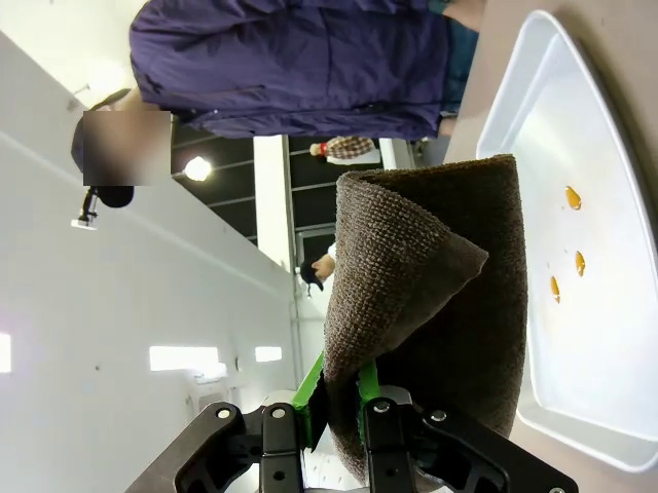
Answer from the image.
nearest pick (the surface at [183, 62], the folded brown cloth at pixel [442, 267]) ... the folded brown cloth at pixel [442, 267]
the surface at [476, 323] distance from lens ... 13 centimetres
spatial distance the folded brown cloth at pixel [442, 267] to the surface at [476, 323] ... 3 centimetres
